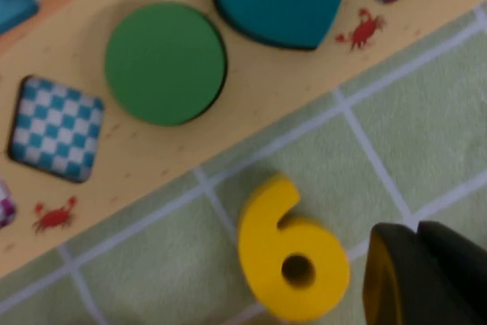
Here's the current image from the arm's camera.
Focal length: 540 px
(1) Does the green circle measure less than 21 millimetres from side to side? Write 1 for yes and 0 for no.
Solution: 0
(2) How far does the green circle lie from the point of view of this shot in mm?
Solution: 149
